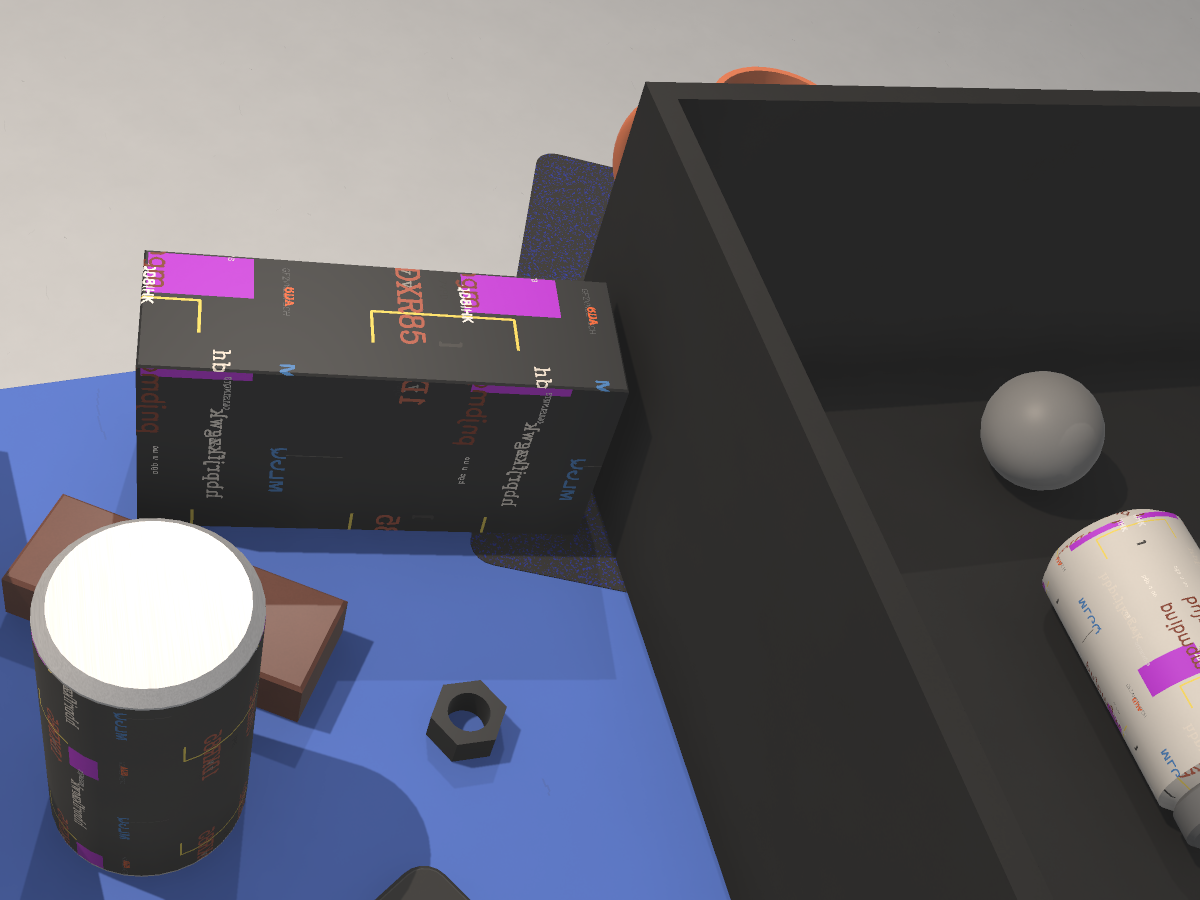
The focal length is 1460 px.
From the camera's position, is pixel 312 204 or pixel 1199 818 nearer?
pixel 1199 818

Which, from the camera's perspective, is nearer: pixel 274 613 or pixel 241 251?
pixel 274 613

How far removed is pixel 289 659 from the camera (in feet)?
1.751

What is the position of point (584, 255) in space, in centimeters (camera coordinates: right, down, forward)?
(-0.8, -9.9, 74.7)

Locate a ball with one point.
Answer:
(1042,430)

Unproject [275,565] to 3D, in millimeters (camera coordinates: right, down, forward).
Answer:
(-130, 46, 587)

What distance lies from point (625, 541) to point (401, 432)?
0.112 meters

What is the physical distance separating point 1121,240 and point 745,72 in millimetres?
200

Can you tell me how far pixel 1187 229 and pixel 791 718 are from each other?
37.9 cm

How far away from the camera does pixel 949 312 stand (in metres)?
0.717

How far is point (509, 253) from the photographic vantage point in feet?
5.469

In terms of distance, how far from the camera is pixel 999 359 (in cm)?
76.2

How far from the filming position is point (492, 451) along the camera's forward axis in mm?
577

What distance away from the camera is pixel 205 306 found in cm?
53.7

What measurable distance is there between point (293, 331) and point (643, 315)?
13.7 cm

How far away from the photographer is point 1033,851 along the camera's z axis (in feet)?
1.903

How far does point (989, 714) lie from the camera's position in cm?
61.8

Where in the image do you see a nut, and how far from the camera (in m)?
(475,704), 0.560 m

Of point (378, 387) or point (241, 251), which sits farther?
point (241, 251)
